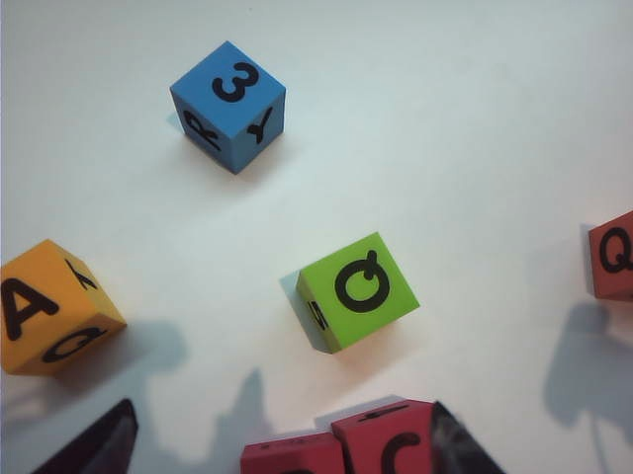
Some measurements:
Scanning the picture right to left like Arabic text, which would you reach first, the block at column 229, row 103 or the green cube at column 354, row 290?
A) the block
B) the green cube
B

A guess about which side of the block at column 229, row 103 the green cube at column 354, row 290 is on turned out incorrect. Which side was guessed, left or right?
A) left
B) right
A

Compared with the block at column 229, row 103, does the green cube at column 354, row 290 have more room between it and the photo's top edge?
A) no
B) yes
B

